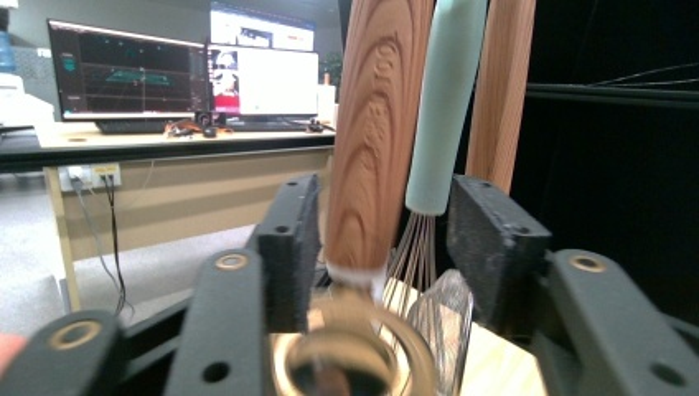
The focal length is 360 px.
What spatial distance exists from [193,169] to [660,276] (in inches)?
61.83

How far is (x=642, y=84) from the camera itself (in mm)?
905

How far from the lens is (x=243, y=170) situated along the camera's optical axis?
1.62 metres

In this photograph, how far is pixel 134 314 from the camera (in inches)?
59.60

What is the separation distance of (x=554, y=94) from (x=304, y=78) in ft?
4.49

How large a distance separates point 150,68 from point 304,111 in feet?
2.60

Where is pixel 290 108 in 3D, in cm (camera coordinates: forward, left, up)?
(201.1, 33.0, 50.7)

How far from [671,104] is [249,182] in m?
1.48

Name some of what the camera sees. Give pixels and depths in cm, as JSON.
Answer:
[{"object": "mint handle", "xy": [445, 106], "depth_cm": 16.8}]

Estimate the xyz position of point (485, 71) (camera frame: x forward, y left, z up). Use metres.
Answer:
(0.144, -0.055, 0.051)

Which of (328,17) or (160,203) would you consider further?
(328,17)

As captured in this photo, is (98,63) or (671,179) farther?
(98,63)

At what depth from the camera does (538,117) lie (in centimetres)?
109.8

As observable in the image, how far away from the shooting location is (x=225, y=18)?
146.29 inches

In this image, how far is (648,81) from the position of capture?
898 mm

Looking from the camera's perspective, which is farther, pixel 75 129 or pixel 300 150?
pixel 300 150

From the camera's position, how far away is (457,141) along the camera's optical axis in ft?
0.58

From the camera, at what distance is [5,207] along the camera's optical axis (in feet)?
8.06
